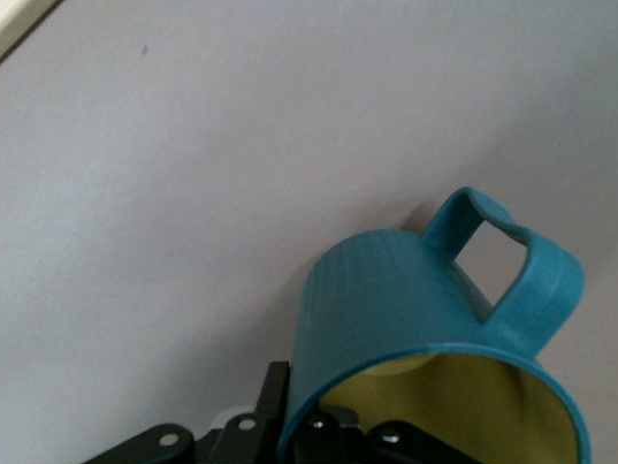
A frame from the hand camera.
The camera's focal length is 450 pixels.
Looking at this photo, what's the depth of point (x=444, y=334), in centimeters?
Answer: ~10.1 cm.
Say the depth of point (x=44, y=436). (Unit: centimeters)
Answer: ~28.7 cm.
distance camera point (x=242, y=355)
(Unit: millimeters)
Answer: ~255 mm.
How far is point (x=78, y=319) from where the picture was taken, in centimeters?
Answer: ~25.8 cm.
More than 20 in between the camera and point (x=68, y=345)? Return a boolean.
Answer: False
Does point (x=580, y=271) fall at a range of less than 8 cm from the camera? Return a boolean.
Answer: False
